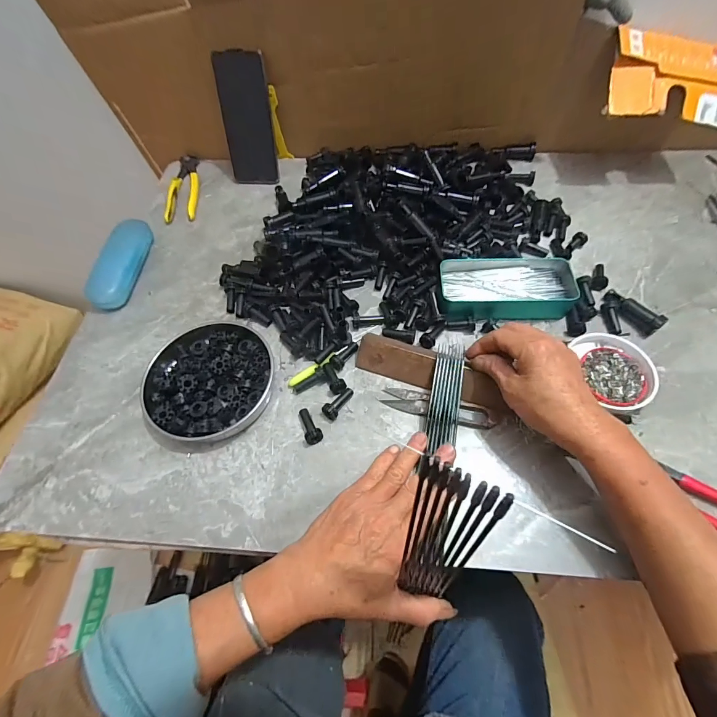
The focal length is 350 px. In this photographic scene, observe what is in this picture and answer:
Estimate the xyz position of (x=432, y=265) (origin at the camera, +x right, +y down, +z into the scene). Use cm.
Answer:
(9.4, -11.7, 44.8)

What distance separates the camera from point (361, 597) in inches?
10.80

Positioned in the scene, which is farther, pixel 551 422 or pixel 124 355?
pixel 124 355

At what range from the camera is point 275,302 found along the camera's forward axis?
45.0 cm

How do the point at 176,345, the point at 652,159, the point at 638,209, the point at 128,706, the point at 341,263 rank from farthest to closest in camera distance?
the point at 652,159 → the point at 638,209 → the point at 341,263 → the point at 176,345 → the point at 128,706

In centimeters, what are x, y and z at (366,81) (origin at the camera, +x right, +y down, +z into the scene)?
(1.2, -42.8, 54.6)

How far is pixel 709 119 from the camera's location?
46.3 centimetres

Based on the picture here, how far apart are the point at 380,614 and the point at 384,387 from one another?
0.204 metres

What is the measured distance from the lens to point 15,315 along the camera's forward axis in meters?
0.960

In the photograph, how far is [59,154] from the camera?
1034 millimetres

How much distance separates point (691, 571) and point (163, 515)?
0.423m

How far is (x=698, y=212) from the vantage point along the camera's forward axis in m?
0.503

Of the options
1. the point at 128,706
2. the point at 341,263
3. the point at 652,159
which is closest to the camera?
the point at 128,706

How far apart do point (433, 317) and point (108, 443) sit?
1.275 feet

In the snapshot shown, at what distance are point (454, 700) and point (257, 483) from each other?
370mm

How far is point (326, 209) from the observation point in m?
0.493

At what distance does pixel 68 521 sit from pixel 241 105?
584mm

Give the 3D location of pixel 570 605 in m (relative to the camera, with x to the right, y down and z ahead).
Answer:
(0.554, 0.646, 0.926)

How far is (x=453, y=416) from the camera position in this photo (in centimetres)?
34.6

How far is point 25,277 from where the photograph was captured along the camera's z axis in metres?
1.048

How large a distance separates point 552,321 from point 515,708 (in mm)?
449

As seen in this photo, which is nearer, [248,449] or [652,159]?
[248,449]

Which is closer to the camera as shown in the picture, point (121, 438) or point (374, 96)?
point (121, 438)
